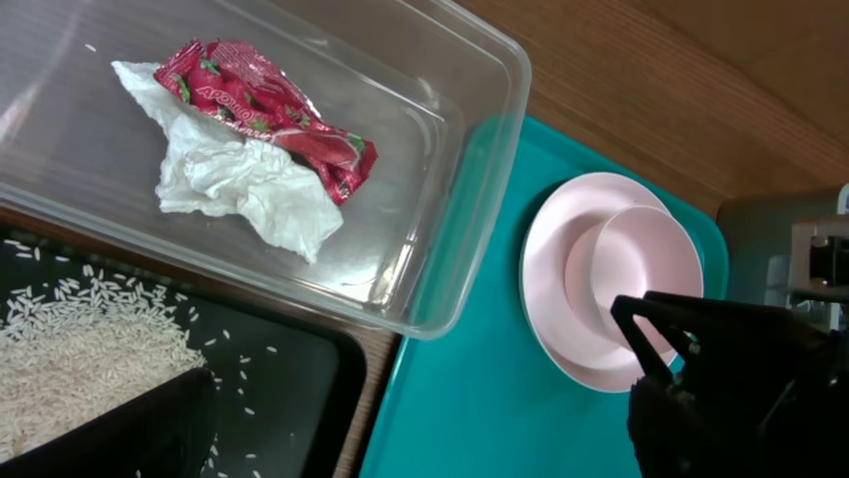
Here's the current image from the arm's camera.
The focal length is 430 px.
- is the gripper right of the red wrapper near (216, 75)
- yep
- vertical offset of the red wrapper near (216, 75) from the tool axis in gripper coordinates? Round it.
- In the gripper frame, the vertical correction needed to align with the red wrapper near (216, 75) is 2 inches up.
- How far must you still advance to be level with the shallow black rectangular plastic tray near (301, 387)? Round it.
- Close to 6 inches.
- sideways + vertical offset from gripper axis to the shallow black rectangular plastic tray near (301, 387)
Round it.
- Shift 3 inches to the left and 6 inches down.
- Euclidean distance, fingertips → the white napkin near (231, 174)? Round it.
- That's about 8 inches.
